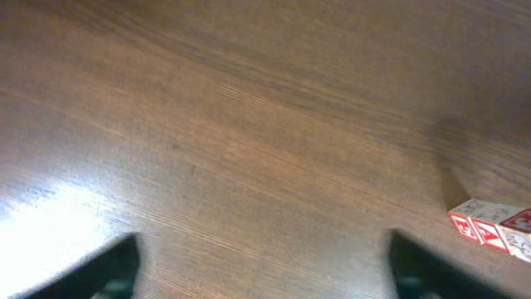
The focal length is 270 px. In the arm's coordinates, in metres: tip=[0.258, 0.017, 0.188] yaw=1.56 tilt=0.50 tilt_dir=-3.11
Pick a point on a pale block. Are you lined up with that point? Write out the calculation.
Pale block: pixel (494, 228)
Spot straight below the gripper: (268, 189)
Error right in the picture ≈ 0.199 m
Error up in the picture ≈ -0.027 m
Picture right, in the arm's axes = (cos(yaw), sin(yaw)) = (cos(1.56), sin(1.56)) = (0.011, 1.000)
Picture up, in the arm's axes = (-sin(yaw), cos(yaw)) = (-1.000, 0.011)
Move = error right × picture right + error up × picture up = 0.199 × (0.011, 1.000) + (-0.027) × (-1.000, 0.011) = (0.029, 0.199) m
New position = tip + move = (0.258, 0.017) + (0.029, 0.199) = (0.287, 0.216) m
Distance to move = √(0.029² + 0.199²) = 0.201 m
Lined up (within 0.02 m)? 0.201 ≥ 0.02, so no
